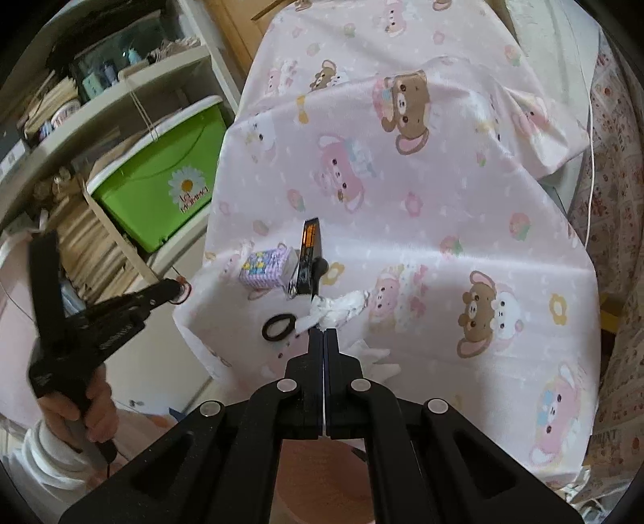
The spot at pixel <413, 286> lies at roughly 25 cm from the camera.
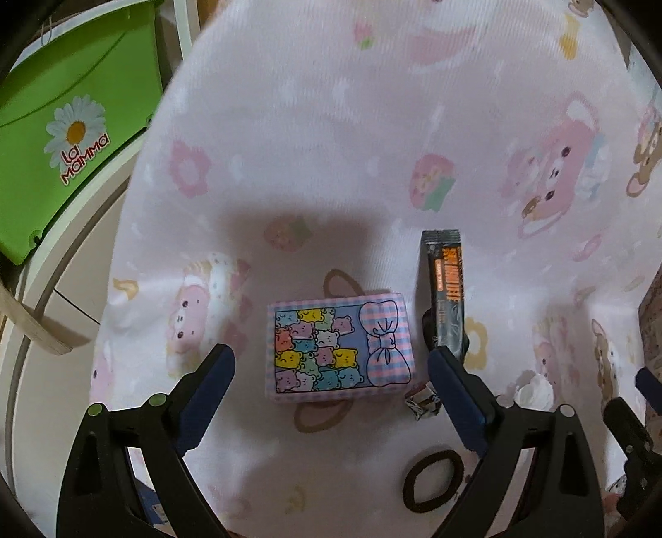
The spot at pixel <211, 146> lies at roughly 9 cm from the camera.
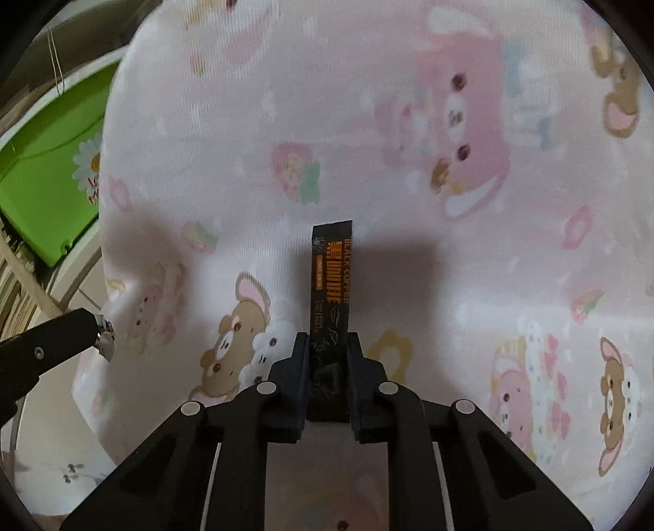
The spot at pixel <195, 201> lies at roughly 13 cm from the camera.
